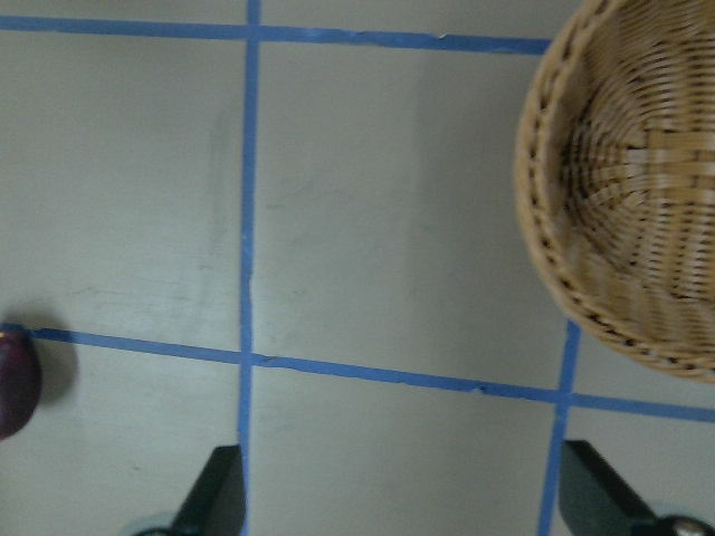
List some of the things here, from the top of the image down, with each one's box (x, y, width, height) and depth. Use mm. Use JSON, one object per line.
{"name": "wicker basket", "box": [515, 0, 200, 383], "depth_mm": 330}
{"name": "dark red onion", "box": [0, 331, 41, 109], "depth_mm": 405}

